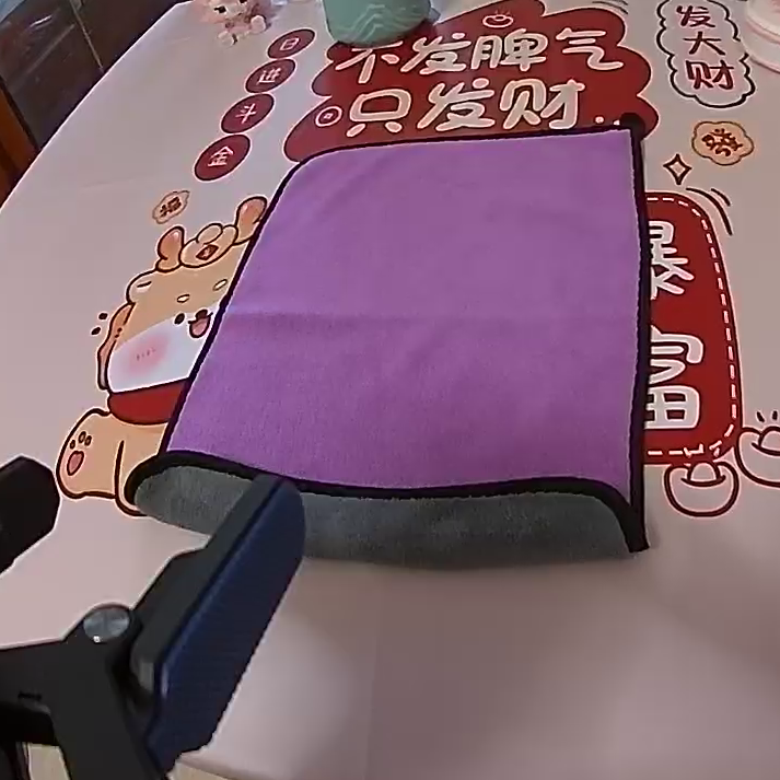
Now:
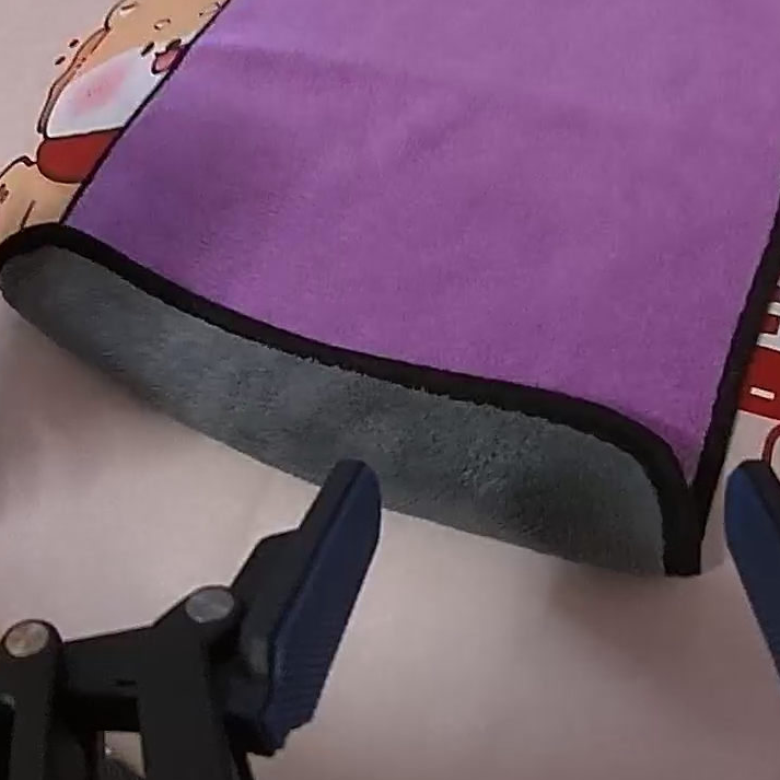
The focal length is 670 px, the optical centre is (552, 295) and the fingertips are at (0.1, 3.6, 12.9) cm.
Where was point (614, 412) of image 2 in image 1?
[577, 479]
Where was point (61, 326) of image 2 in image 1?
[200, 518]
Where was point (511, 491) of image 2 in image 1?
[535, 533]
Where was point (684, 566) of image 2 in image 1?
[637, 545]
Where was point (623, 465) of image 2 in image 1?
[591, 503]
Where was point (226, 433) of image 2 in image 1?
[355, 553]
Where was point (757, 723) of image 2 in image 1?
[706, 623]
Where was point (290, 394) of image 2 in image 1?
[387, 520]
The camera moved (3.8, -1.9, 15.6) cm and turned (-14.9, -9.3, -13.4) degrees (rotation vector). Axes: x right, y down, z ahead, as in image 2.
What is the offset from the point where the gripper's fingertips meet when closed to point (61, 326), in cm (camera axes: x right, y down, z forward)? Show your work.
In image 1: (200, 518)
Lens distortion: too large to triangulate
Depth by eye ~ 20.7 cm
Right of the camera ~ -18.9 cm
Down from the camera ~ 1.2 cm
Offset = (right, down, depth) - fingertips = (-18.9, 1.2, 20.7) - (0.1, 3.6, 12.9) = (-19.0, -2.4, 7.8) cm
If I closed now, would that point be between the fingertips? no
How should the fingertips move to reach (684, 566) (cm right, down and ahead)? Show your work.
In image 1: (637, 545)
Lens distortion: large, but it mostly cancels out here
Without the rotation = (637, 545) rotated by (14.9, 9.3, 13.4) degrees = (702, 390)
Disparity in y = 390 - 566 = -176 px
Pixels from centre = 390 - 295 = 95 px
Depth = (focal length * move down - pixels from centre * move ahead) / disparity = (670 * (-1.9) - 95 * 15.6) / (-176) = (-1273 - 1482) / (-176) = -2755 / (-176) = 15.7 cm
Right of the camera ~ 3.3 cm
Down from the camera ~ 6.8 cm
Offset = (right, down, depth) - fingertips = (3.3, 6.8, 15.7) - (0.1, 3.6, 12.9) = (3.2, 3.2, 2.8) cm
If I closed now, would that point be between the fingertips? no
